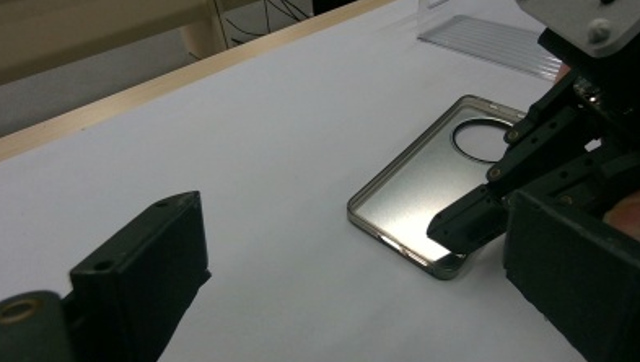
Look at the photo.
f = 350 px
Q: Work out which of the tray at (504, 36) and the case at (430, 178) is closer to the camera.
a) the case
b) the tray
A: a) the case
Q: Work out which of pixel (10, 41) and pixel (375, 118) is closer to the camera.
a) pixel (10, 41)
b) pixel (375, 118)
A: b) pixel (375, 118)
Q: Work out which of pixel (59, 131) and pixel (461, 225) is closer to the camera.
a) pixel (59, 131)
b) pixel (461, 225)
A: b) pixel (461, 225)
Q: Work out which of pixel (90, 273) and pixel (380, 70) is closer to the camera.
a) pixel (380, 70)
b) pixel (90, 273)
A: b) pixel (90, 273)
